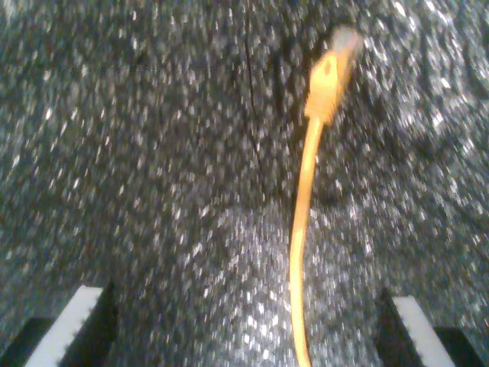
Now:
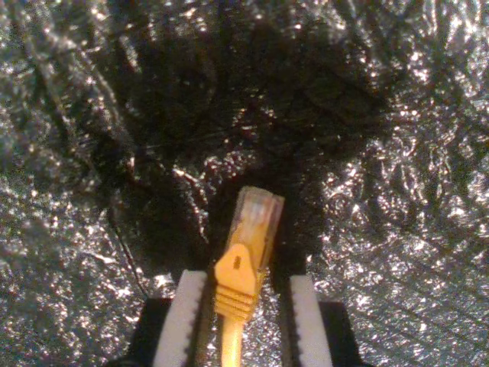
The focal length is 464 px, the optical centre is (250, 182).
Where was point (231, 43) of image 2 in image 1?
out of view
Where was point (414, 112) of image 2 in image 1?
out of view
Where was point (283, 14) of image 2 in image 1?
out of view
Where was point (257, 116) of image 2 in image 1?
out of view
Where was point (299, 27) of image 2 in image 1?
out of view
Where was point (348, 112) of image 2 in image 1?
out of view
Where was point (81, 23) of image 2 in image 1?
out of view
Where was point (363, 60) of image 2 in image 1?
out of view
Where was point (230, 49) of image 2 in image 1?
out of view
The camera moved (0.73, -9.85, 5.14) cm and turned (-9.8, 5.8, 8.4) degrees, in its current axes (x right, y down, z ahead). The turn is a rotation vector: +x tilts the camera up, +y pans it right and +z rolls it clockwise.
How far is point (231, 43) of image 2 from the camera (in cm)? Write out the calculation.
In image 1: out of view, so can't triangulate
Depth by eye ≈ 10.8 cm
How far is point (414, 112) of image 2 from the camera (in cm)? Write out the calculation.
In image 1: out of view, so can't triangulate
Depth by eye ≈ 12.1 cm
